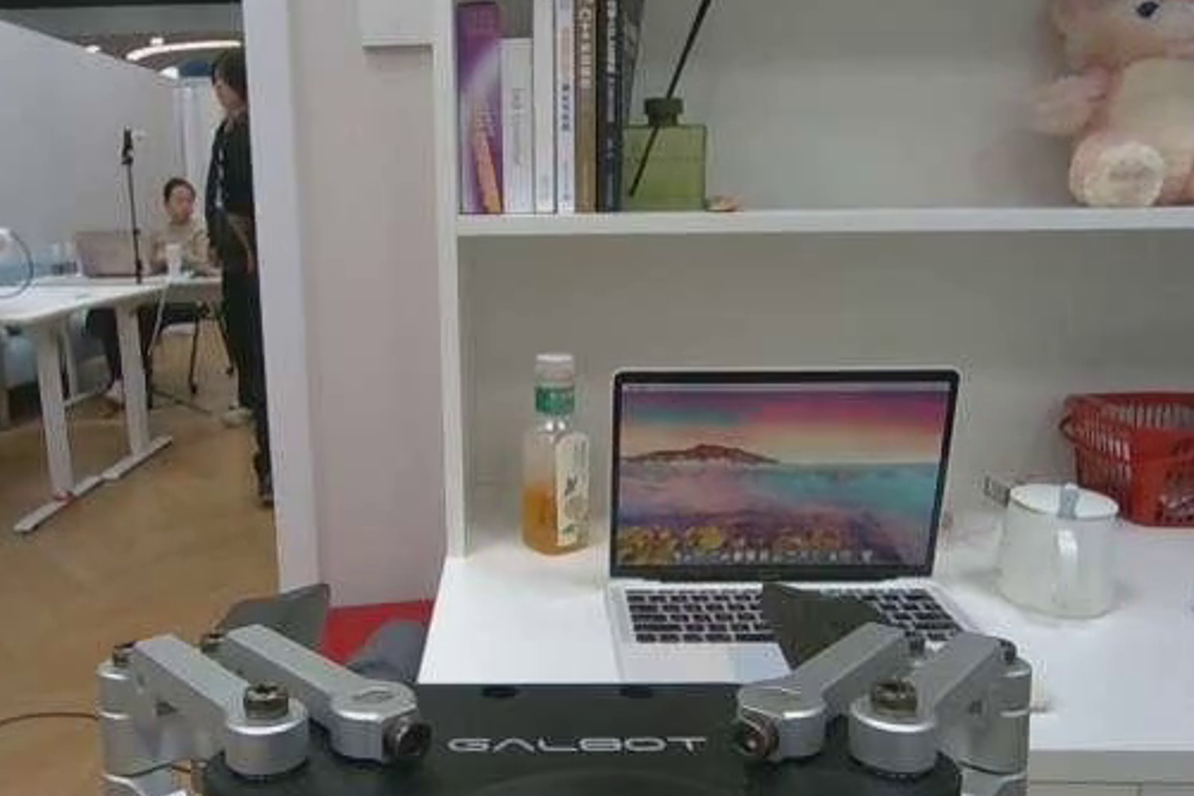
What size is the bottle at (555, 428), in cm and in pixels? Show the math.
Real size ≈ 20.5 cm
Edges: (555, 353), (555, 554)
Size in pixels = 554 − 353 = 201 px
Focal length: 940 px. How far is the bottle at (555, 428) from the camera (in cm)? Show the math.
Depth = focal length × real size ÷ size in pixels = 940 × 20.5 ÷ 201 = 95.9 cm
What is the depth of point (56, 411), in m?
3.281
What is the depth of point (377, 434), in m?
1.197
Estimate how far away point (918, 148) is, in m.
1.094
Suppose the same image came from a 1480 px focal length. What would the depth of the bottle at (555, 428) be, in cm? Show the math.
Depth = focal length × real size ÷ size in pixels = 1480 × 20.5 ÷ 201 = 150.9 cm
